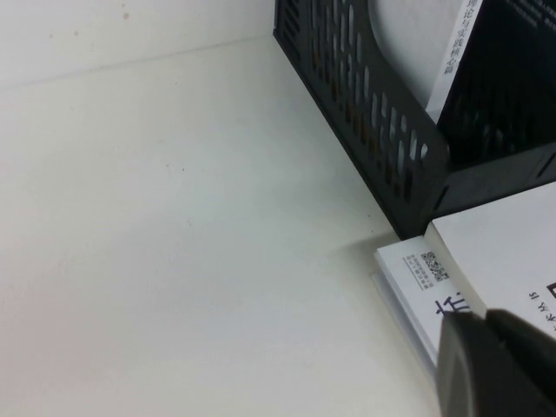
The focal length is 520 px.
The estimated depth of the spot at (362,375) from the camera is 0.32 meters.
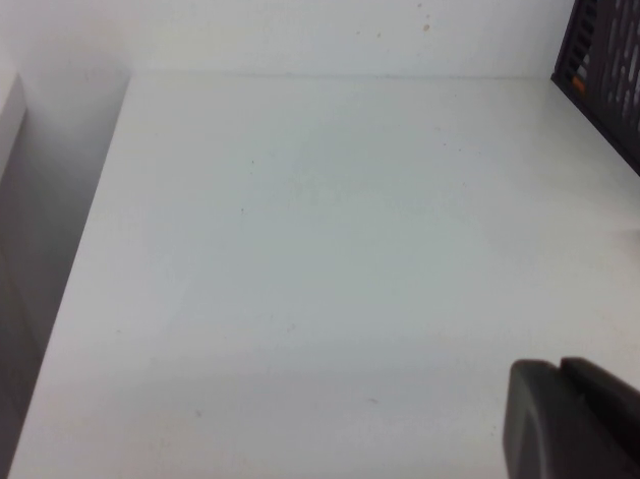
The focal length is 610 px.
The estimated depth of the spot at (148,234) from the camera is 0.37 meters.
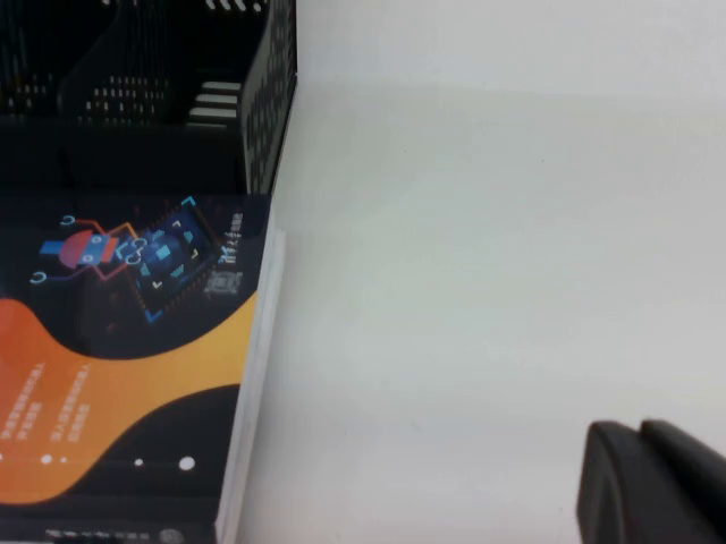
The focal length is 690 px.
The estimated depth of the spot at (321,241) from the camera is 0.41 meters.
